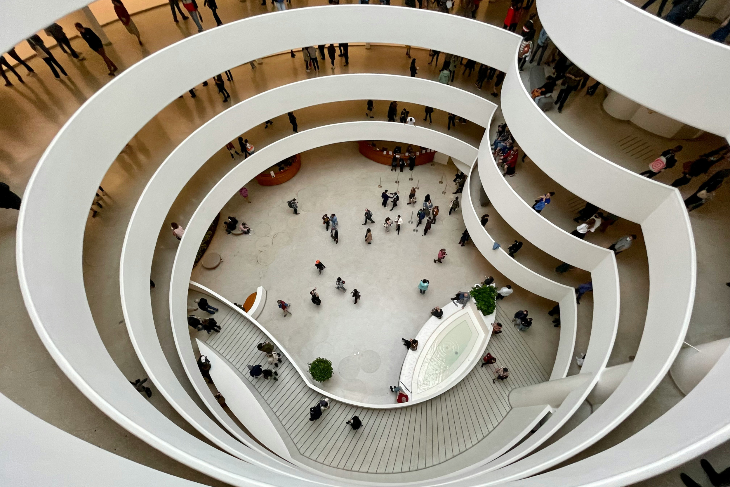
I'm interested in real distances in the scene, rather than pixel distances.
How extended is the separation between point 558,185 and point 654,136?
306 centimetres

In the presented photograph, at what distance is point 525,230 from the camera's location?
11188mm

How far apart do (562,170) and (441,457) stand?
29.7 feet

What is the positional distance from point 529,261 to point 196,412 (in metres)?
11.2

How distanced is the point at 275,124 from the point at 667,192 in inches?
582

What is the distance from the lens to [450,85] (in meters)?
14.8

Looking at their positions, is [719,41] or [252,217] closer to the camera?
[719,41]

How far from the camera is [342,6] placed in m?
12.2

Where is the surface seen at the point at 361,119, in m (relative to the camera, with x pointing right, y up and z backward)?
(-0.19, 6.08, -17.38)

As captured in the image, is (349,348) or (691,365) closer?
(691,365)

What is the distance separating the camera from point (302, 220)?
55.3ft

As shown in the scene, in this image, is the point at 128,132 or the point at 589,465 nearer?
the point at 589,465

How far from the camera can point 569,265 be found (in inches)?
477

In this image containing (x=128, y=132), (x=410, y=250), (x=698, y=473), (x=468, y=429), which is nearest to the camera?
(x=698, y=473)

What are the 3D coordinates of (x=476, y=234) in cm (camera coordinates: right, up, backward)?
(422, 34, -1338)

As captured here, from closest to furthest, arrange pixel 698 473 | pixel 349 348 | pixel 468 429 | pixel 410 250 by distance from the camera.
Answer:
pixel 698 473 < pixel 468 429 < pixel 349 348 < pixel 410 250

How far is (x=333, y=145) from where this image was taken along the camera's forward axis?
1980 cm

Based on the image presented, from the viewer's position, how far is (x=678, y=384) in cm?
693

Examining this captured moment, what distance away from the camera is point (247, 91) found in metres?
14.1

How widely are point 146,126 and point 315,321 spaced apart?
9.54 metres

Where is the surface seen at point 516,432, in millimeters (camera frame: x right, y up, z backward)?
(4210, -5242, -9805)

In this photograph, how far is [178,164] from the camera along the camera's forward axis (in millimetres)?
11086

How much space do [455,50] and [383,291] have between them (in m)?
9.60
